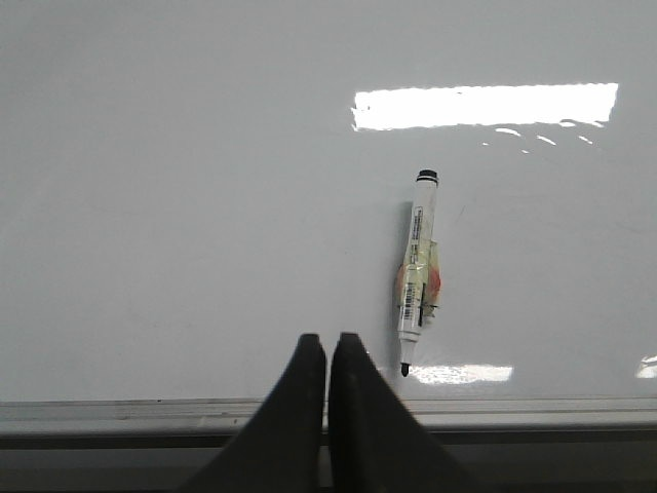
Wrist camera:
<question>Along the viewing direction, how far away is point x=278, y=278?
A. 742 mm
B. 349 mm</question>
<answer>B</answer>
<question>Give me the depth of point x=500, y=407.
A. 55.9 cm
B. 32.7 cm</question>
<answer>B</answer>
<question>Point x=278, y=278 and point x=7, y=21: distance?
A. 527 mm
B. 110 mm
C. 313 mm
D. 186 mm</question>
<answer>C</answer>
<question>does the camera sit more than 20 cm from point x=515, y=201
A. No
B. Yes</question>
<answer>B</answer>
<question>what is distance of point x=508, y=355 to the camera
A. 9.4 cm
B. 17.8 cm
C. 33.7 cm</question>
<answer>C</answer>
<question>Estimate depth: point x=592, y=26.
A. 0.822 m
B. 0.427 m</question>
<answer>B</answer>
